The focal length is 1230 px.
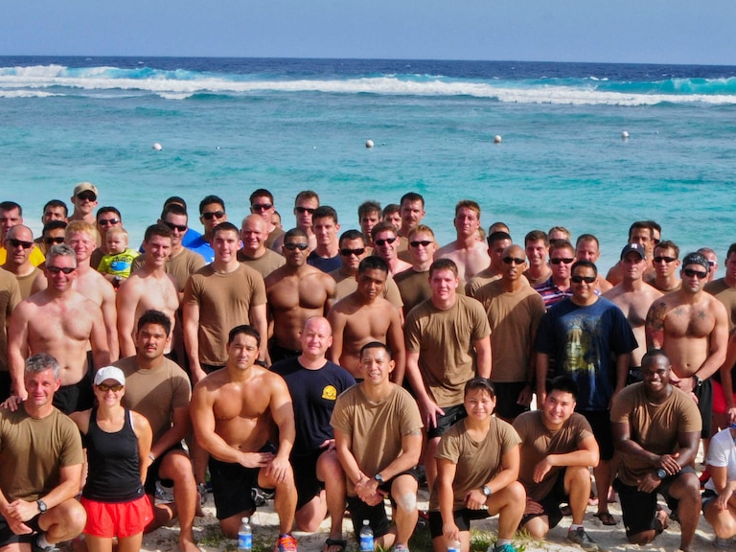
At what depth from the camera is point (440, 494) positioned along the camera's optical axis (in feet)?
24.1

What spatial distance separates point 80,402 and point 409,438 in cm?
223

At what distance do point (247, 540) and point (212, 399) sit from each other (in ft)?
2.92

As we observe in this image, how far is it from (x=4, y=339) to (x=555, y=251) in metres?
3.75

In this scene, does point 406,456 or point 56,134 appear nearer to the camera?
point 406,456

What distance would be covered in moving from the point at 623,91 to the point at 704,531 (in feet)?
176

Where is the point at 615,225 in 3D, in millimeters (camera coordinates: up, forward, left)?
(903, 21578, -4421)

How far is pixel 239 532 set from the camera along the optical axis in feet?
25.0

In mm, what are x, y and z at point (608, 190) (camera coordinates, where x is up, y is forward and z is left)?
(1817, 25586, -5073)

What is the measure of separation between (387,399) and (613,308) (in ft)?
5.66

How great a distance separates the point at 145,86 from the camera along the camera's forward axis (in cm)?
6376

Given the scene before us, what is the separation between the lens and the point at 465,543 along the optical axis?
7.35m

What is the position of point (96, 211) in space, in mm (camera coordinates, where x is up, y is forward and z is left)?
(563, 11231, 2375)

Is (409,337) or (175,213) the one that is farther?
(175,213)

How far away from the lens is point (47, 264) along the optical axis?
25.7 ft

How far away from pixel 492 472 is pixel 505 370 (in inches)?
42.6

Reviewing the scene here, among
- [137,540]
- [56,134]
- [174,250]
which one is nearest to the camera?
[137,540]

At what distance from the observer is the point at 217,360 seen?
843cm

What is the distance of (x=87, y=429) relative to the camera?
725 centimetres

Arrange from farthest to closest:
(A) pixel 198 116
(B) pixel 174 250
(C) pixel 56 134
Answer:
1. (A) pixel 198 116
2. (C) pixel 56 134
3. (B) pixel 174 250

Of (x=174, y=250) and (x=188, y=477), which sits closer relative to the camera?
(x=188, y=477)

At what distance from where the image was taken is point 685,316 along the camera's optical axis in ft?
26.8

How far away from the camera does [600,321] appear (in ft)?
26.3
